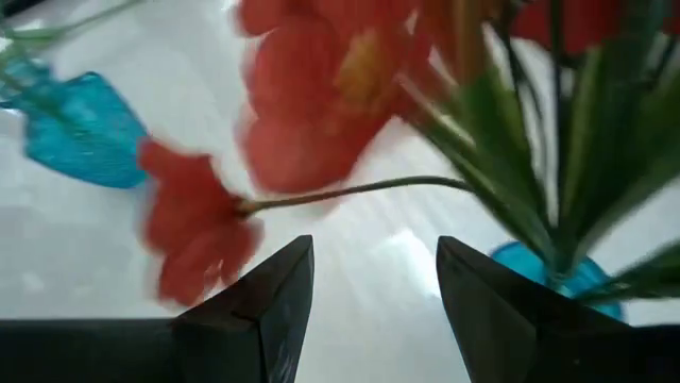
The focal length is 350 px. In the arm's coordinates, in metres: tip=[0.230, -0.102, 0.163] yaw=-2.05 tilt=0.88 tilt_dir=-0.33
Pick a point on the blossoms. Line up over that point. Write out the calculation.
Blossoms: at (308, 117)
Where the gripper would land: (397, 328)
Error right in the picture ≈ -0.012 m
Error up in the picture ≈ 0.022 m
Picture right, in the arm's axes = (cos(yaw), sin(yaw)) = (cos(-2.05), sin(-2.05)) = (-0.461, -0.887)
Picture up, in the arm's axes = (-sin(yaw), cos(yaw)) = (0.887, -0.461)
Move = error right * picture right + error up * picture up = -0.012 * (-0.461, -0.887) + 0.022 * (0.887, -0.461) = (0.025, 0.001) m
Target = tip + move = (0.230, -0.102) + (0.025, 0.001) = (0.255, -0.101) m
Length of the move = sqrt(0.025^2 + 0.001^2) = 0.025 m
Lined up before moving (within 0.02 m)? 0.025 >= 0.02, so no
